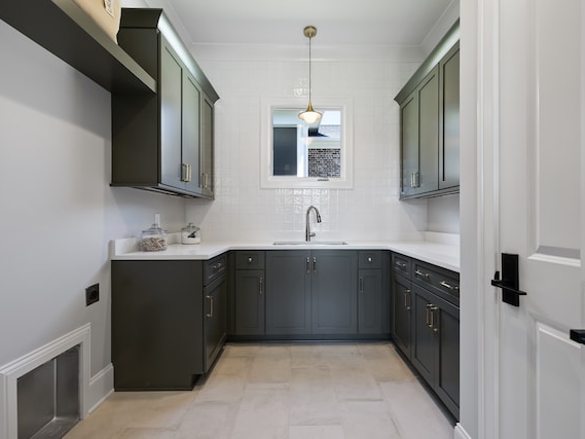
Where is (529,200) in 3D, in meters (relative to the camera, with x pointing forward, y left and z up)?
(1.00, -0.78, 0.06)

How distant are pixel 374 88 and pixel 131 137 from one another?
2.57 meters

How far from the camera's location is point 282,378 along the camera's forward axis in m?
2.27

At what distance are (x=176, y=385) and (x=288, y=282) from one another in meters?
1.18

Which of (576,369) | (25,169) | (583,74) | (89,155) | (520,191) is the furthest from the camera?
(89,155)

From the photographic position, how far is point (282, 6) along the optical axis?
9.17 ft

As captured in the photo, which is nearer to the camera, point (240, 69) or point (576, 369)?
point (576, 369)

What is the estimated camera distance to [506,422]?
1.12 metres

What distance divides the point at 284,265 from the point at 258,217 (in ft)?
2.64

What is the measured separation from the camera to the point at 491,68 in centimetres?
119

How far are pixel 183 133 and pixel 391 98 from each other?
7.51 ft

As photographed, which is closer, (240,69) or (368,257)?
(368,257)

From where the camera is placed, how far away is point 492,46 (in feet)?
3.89

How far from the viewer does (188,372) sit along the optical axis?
2.13 m

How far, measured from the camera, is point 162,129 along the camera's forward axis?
2100 mm

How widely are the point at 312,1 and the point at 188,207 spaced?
2314 mm

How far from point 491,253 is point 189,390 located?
2.03 meters

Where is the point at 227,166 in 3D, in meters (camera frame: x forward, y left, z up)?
(3.44, 0.71, 0.59)

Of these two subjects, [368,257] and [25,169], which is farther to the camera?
[368,257]

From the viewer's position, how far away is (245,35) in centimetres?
326

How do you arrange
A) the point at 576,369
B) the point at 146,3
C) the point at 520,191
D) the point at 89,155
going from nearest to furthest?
the point at 576,369 → the point at 520,191 → the point at 89,155 → the point at 146,3

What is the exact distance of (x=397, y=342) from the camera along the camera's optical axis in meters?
2.68

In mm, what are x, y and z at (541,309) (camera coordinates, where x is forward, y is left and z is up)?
(954, -776, -282)
